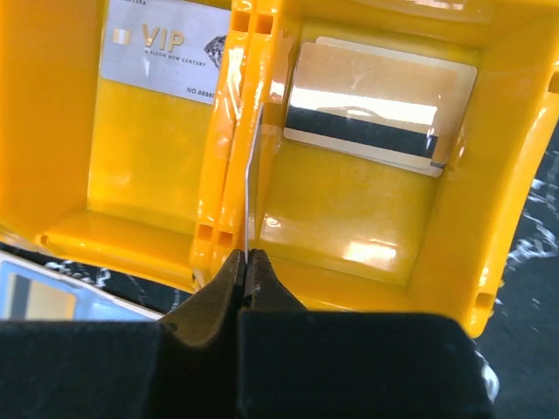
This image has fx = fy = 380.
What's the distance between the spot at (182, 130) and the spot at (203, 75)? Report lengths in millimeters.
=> 36 mm
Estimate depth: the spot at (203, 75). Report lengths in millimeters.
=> 228 mm
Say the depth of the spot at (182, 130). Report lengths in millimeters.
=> 237 mm
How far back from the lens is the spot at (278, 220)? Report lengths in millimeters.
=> 237 mm
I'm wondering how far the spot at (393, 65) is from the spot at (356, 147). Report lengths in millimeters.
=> 48 mm
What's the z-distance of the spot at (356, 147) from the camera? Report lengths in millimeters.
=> 222 mm
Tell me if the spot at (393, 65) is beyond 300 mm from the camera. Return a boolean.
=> false
